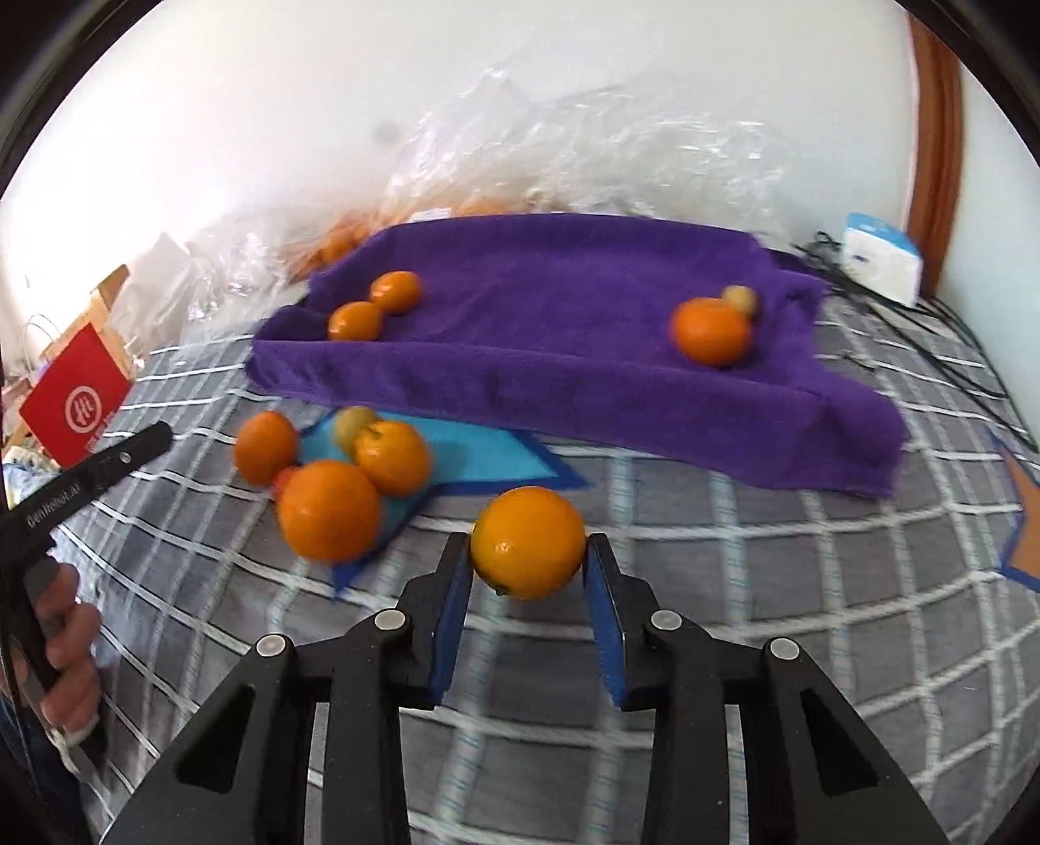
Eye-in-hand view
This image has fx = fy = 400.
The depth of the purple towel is 10.2 in.
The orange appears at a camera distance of 4.1 in.
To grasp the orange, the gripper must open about 1.3 in.
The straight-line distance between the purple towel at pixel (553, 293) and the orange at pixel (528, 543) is 8.0 in.
